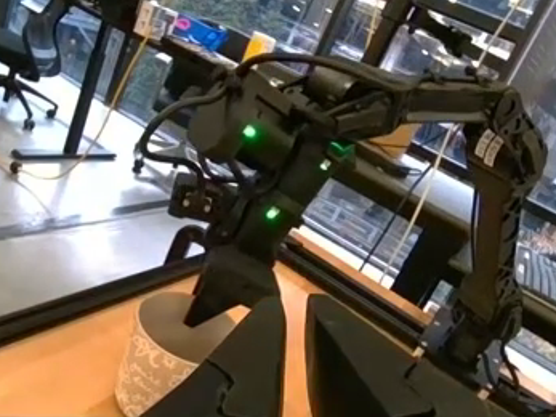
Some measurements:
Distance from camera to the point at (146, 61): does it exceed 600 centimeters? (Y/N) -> N
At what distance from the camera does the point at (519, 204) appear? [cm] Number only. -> 63
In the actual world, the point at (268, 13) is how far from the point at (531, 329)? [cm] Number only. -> 302
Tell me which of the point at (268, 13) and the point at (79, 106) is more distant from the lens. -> point at (268, 13)
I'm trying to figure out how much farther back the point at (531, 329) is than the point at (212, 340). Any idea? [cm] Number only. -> 66
